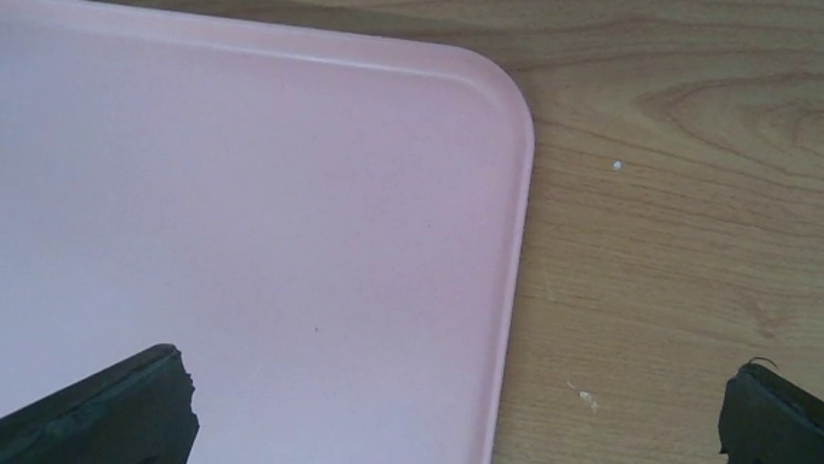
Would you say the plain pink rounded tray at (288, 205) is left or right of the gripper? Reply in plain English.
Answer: For the plain pink rounded tray, it's left.
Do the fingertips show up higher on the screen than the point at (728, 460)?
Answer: Yes.
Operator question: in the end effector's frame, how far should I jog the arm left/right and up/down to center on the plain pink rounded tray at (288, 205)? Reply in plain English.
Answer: You'd move 2.6 inches left and 0.9 inches down.
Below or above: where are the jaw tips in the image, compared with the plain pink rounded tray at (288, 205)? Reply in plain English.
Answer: In the image, the jaw tips are below the plain pink rounded tray at (288, 205).
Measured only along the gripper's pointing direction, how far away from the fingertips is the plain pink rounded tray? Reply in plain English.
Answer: Approximately 4.5 inches.
